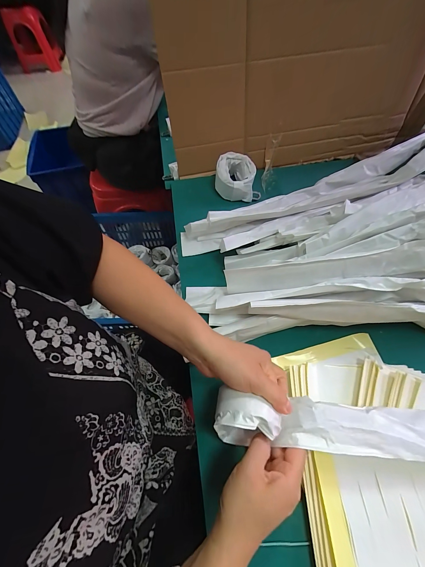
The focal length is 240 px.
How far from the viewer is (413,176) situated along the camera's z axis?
20.09 inches

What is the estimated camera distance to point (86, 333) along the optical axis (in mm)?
216

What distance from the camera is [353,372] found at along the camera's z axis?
35.7 centimetres

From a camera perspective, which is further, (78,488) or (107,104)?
(107,104)

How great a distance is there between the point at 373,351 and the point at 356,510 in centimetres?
19.8

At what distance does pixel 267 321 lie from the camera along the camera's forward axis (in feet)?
1.198

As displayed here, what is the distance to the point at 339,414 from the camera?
272 millimetres

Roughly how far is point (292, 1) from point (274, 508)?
0.696 metres

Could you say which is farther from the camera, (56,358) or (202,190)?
(202,190)

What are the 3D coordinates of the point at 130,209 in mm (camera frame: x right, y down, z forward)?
(-361, -327, 1057)

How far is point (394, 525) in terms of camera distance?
26.0 centimetres

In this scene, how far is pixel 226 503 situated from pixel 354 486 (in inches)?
6.47

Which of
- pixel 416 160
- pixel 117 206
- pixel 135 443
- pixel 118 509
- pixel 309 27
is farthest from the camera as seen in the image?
pixel 117 206

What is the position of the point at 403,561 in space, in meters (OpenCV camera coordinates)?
(0.194, 0.284, 0.244)

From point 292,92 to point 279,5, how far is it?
5.58 inches

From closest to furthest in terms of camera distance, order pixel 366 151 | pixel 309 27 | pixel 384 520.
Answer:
pixel 384 520
pixel 309 27
pixel 366 151

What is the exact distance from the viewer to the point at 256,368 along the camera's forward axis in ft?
0.838

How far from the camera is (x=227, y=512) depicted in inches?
8.71

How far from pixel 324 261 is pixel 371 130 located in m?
0.494

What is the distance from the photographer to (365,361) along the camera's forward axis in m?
0.362

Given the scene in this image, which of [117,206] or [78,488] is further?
[117,206]

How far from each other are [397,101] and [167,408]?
32.89 inches

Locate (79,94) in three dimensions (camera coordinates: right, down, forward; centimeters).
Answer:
(-43.9, -62.4, 79.4)
